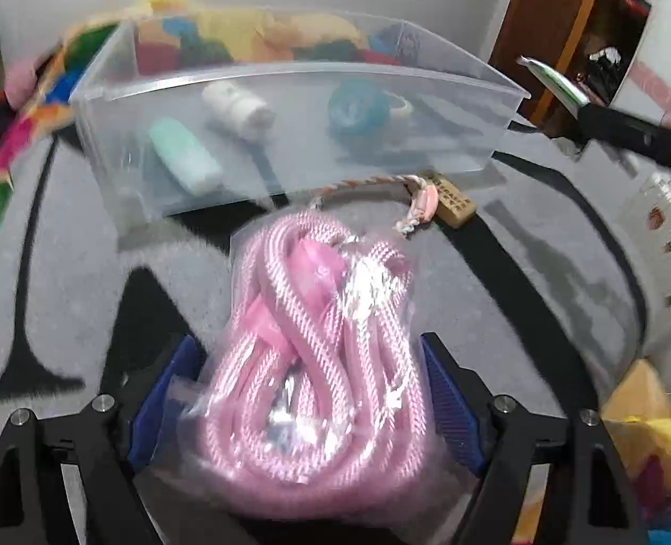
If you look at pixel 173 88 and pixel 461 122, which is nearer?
pixel 173 88

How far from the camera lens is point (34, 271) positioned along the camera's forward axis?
0.357 feet

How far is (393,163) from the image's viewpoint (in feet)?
0.590

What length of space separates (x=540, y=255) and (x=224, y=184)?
19.3 centimetres

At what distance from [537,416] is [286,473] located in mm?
69

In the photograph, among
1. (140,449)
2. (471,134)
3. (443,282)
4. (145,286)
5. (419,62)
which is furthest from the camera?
(419,62)

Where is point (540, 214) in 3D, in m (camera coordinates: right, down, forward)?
(0.155, -0.040, 0.207)

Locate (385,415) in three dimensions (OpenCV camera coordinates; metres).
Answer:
(0.016, 0.043, 0.092)

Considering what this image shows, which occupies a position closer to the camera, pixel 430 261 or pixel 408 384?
pixel 408 384

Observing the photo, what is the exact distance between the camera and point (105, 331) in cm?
10.7

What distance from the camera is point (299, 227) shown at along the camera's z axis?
12.2 centimetres

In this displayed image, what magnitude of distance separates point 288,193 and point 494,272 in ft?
0.393

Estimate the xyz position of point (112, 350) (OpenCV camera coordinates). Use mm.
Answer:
(-86, 32, 104)

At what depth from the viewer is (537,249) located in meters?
0.184

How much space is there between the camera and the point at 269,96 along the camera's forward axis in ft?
0.375

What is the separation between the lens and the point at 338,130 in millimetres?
144

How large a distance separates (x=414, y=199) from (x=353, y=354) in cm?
10.6

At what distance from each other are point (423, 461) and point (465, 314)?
79mm

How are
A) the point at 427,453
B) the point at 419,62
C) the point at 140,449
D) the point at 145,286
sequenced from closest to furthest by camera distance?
the point at 140,449 < the point at 427,453 < the point at 145,286 < the point at 419,62

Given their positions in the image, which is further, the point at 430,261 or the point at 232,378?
the point at 430,261

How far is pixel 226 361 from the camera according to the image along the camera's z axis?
94mm

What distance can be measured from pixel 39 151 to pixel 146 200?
147 millimetres

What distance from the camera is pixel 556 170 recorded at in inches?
9.98
